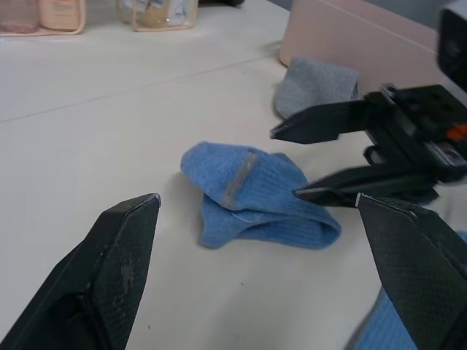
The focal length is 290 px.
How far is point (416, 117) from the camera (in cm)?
16.1
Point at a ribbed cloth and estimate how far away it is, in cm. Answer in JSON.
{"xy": [246, 184], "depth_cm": 18.7}
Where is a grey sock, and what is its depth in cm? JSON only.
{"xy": [314, 83], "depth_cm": 34.2}
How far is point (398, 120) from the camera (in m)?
0.173
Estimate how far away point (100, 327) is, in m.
0.059
